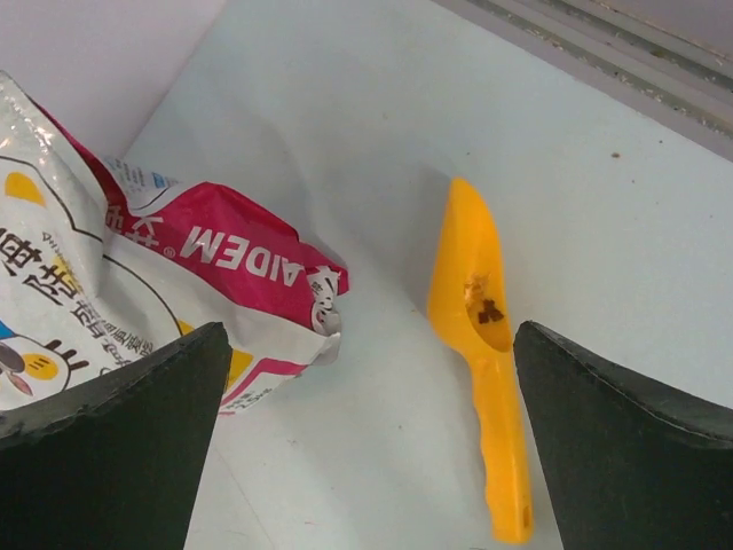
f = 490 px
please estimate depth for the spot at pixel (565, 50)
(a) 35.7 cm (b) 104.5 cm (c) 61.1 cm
a
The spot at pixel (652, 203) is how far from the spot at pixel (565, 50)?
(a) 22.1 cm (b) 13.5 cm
b
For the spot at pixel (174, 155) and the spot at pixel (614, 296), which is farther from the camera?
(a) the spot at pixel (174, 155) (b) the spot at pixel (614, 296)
a
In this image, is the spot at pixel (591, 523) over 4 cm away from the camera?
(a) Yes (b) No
a
